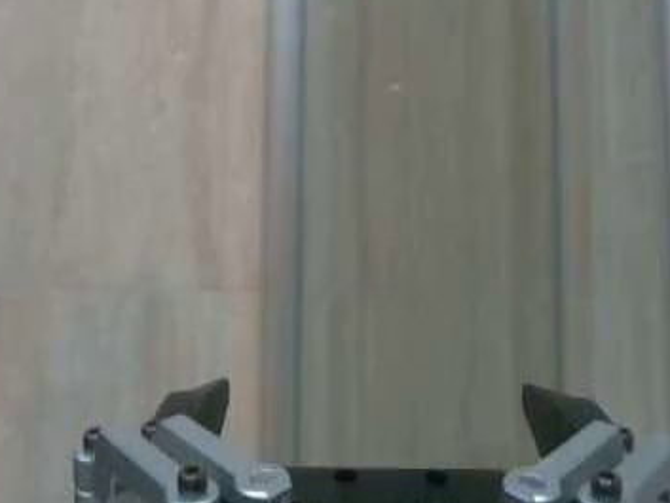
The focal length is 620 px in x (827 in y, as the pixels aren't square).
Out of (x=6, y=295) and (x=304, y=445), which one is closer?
(x=6, y=295)

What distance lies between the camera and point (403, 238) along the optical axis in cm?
77.7

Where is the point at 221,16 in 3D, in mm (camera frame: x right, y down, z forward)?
(-130, -204, 702)

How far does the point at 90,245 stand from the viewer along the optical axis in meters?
0.612

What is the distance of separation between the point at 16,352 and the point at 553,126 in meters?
0.943

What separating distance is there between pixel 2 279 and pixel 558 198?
0.944 metres

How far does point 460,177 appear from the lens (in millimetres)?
865

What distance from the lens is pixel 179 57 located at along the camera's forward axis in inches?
26.40

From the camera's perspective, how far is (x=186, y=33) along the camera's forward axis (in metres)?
0.675

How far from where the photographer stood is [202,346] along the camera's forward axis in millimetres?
685

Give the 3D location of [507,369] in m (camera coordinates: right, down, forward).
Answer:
(0.290, 0.145, 1.030)

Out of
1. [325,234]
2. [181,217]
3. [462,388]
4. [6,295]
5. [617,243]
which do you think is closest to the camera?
[6,295]

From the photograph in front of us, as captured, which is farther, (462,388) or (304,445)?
(462,388)

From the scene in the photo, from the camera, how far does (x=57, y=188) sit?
59.3 centimetres

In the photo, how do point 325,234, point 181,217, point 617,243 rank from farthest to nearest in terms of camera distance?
point 617,243 > point 325,234 > point 181,217

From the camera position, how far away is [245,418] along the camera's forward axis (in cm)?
71.1

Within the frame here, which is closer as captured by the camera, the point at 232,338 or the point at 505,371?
the point at 232,338

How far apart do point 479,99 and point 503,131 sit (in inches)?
4.47

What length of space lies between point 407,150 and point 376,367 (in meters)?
0.209

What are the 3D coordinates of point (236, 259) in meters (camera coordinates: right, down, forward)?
(-0.111, 0.005, 0.713)

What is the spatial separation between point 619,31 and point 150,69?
39.97 inches

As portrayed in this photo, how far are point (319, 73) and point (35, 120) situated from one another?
0.322 m

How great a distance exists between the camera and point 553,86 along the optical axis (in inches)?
45.30
